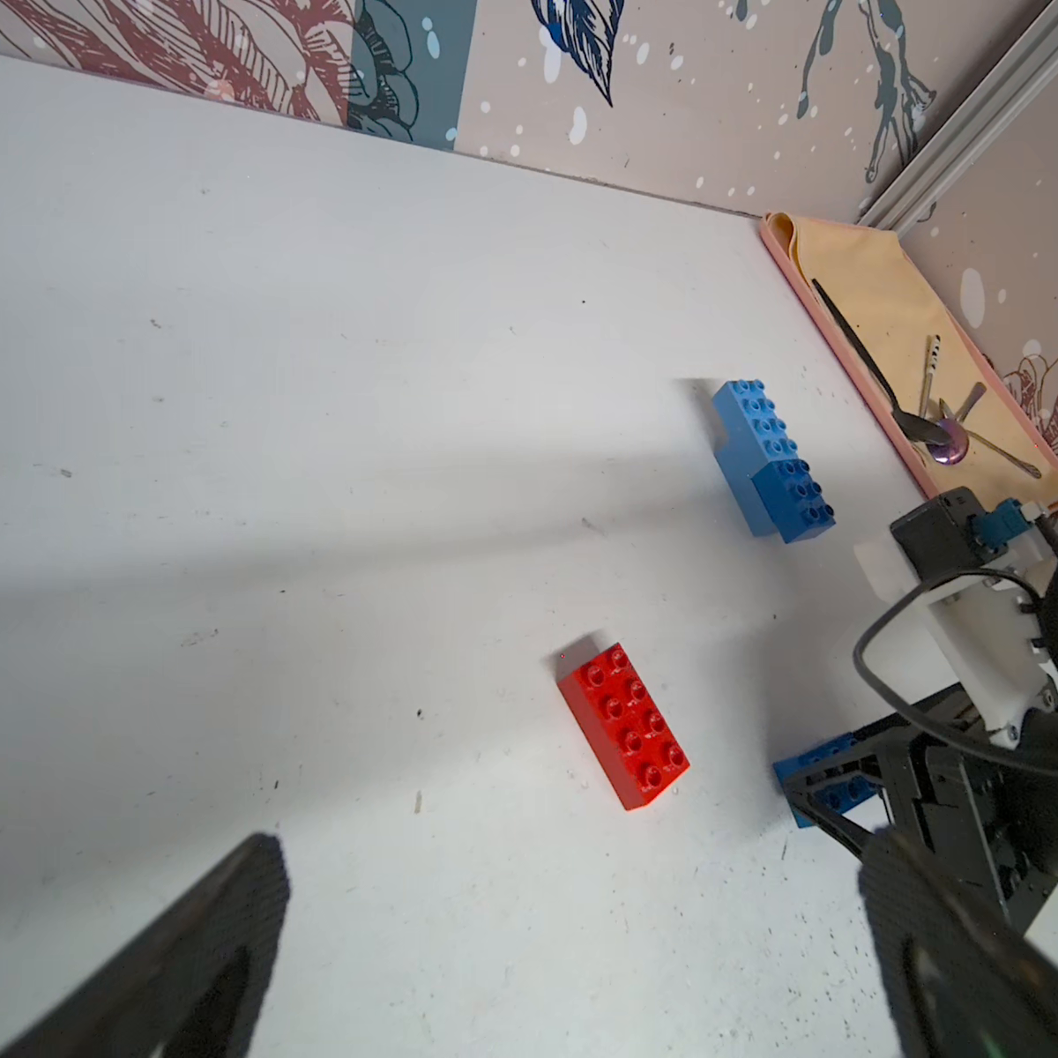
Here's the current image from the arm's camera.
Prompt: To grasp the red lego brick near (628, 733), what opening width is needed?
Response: ~3.5cm

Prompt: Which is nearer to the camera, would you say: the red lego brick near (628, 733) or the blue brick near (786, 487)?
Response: The red lego brick

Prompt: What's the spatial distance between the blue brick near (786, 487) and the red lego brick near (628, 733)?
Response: ~19.4cm

